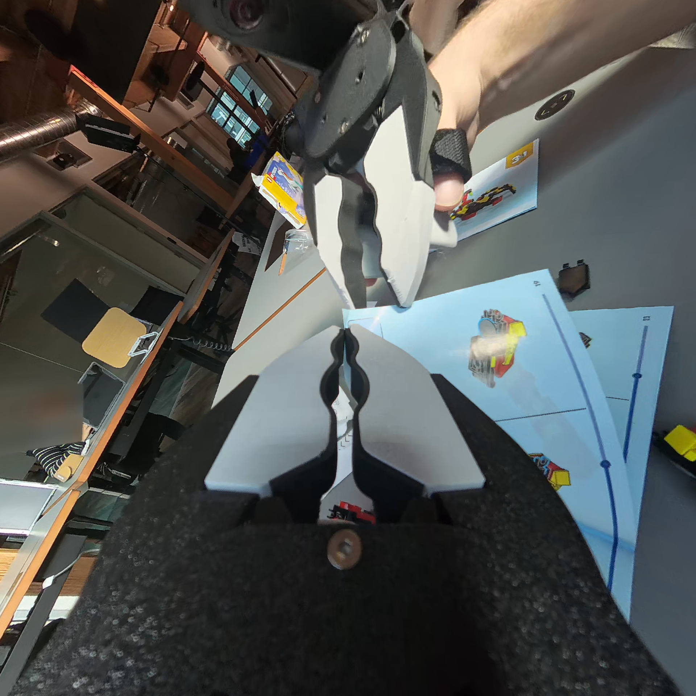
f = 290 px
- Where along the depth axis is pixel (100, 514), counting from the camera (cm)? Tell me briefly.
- About 361.6 cm.
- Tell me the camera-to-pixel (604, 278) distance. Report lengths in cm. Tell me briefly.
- It's about 18.7 cm away.
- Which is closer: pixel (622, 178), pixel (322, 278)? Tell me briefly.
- Pixel (622, 178) is closer to the camera.
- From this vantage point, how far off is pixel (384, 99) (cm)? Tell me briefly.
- 14.6 cm or so.
